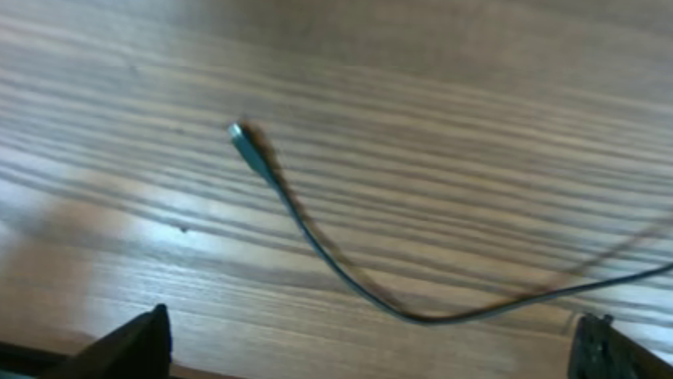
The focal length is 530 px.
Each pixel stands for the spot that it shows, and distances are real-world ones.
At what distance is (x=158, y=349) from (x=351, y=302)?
24.0 centimetres

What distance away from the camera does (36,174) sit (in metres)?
0.33

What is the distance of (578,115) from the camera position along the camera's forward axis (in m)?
0.27

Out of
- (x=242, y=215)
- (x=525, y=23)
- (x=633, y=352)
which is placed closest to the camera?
(x=633, y=352)

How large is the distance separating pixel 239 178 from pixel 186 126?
0.04 meters

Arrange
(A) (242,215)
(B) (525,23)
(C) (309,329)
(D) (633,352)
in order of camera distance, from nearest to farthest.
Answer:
(D) (633,352) → (B) (525,23) → (A) (242,215) → (C) (309,329)

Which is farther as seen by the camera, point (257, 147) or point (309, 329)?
point (309, 329)

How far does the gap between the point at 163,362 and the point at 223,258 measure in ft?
0.77

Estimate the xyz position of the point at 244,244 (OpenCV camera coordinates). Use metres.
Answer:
(-0.055, 0.033, 0.324)

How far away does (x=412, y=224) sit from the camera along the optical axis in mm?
305

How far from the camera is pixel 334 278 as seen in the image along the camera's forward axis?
1.062 ft

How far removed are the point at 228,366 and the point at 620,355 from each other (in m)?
0.31

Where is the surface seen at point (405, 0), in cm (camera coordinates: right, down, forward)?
(3.6, -9.8, 26.4)

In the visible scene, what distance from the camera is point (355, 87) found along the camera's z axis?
0.28 m

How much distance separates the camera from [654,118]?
0.27m

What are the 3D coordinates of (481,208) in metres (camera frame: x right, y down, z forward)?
(0.083, 0.011, 0.296)

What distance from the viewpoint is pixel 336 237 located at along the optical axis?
314 mm

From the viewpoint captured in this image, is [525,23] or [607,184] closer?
[525,23]

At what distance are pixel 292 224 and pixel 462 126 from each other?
4.49 inches

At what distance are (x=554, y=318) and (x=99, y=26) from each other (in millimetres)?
312

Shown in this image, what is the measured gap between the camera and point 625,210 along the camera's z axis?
0.28m

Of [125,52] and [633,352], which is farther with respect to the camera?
[125,52]

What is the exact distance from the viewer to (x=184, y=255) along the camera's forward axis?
0.33 m
